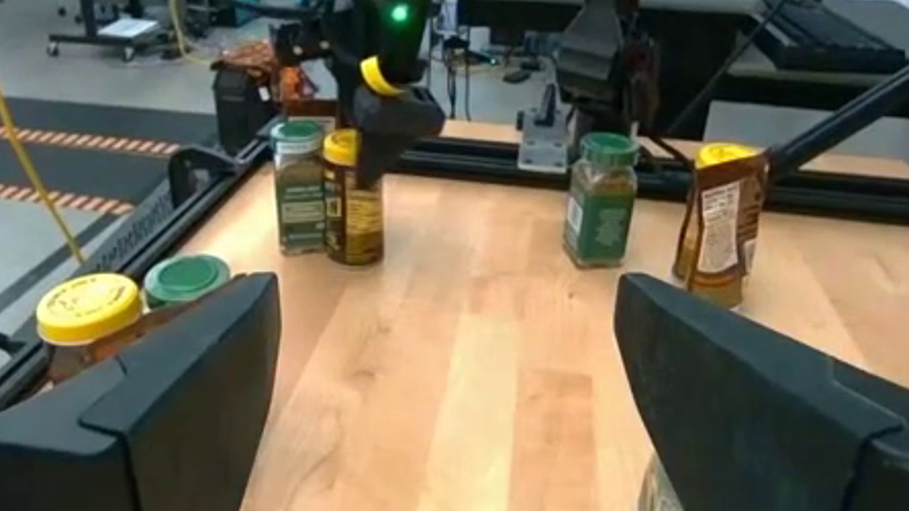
Operator: Distance of the yellow lid @ (88, 309) from the lens in millimetres?
Robot: About 324mm.
Operator: How far are the pincers' tips from the separate green-lidded jar @ (601, 193) in millimetres?
Robot: About 445mm.
Operator: With respect to the gripper, is the yellow lid @ (88, 309) located on the left or on the right?
Robot: Left.
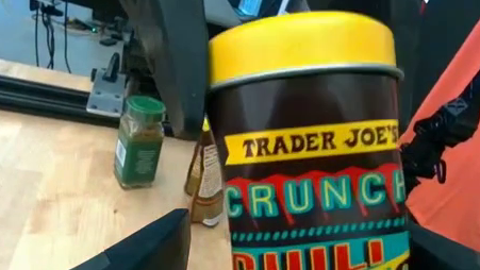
Operator: Distance of the yellow lid @ (308, 41) from the lens in millimetres?
Robot: About 62mm.
Operator: How far are the pincers' tips from the green-lidded jar @ (142, 133) in millimetres?
Robot: About 309mm.
